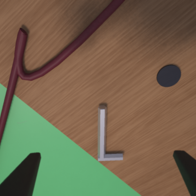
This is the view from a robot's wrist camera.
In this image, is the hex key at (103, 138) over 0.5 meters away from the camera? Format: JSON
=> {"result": false}
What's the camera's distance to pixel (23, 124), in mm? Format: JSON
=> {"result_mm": 201}
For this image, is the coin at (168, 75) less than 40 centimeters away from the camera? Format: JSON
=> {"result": true}
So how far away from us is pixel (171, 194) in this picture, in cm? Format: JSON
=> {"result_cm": 27.6}
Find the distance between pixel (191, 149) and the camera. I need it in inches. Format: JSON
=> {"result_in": 9.2}
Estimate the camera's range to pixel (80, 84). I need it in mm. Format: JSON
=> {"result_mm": 182}
